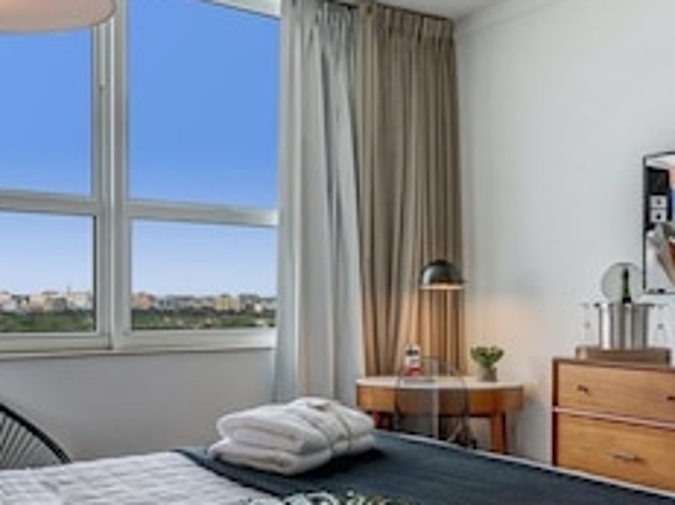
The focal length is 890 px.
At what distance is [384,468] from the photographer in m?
2.30

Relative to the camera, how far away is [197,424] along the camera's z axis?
160 inches

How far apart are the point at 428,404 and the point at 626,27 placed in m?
1.85

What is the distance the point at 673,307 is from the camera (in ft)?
11.5

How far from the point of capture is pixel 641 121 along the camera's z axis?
3.67 metres

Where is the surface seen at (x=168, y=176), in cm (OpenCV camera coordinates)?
(-72, -33, 423)

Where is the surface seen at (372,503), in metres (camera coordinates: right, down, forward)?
(0.08, 0.53, 1.89)

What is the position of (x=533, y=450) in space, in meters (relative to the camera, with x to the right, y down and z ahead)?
(0.95, 0.95, 4.16)

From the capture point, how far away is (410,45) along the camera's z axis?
459 cm

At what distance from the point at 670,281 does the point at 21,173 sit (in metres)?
2.65

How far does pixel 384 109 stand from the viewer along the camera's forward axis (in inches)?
177

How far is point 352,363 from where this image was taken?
4311 mm

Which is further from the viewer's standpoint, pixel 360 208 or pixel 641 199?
pixel 360 208

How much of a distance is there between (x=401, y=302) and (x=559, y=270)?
822mm

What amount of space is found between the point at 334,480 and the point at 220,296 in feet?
7.20

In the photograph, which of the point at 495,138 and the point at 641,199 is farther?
the point at 495,138

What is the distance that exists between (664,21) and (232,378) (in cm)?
244

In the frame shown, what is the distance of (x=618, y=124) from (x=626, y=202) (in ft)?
1.15

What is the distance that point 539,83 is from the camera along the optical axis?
422 centimetres

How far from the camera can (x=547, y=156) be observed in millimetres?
4156
